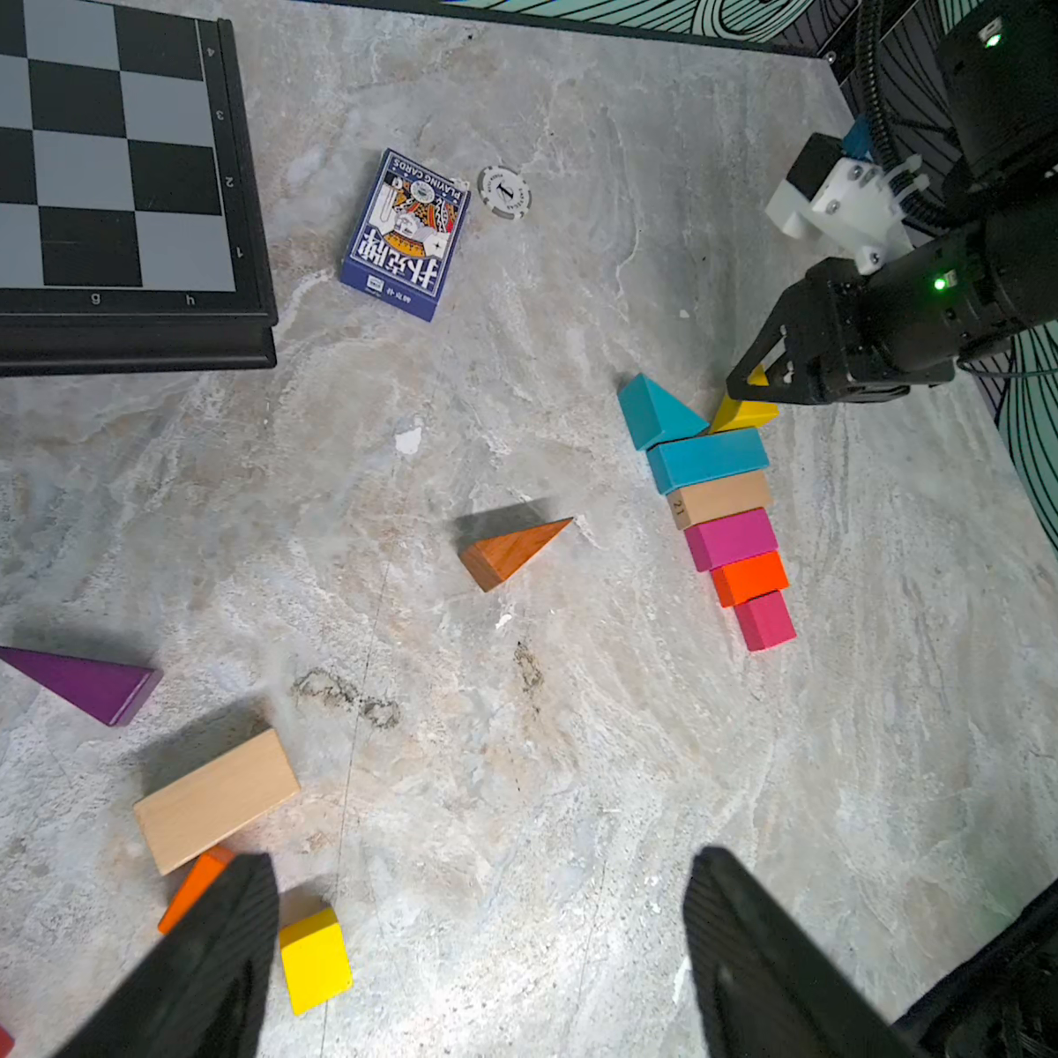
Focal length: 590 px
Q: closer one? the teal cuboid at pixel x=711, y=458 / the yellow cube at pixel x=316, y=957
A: The yellow cube
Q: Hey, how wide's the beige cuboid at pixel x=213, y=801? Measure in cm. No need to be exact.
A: 3 centimeters
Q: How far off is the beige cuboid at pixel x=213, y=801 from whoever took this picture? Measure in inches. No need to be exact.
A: 10 inches
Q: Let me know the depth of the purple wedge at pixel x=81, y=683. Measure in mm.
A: 239 millimeters
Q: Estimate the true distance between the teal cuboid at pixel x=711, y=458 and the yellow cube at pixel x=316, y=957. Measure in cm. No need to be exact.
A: 35 centimeters
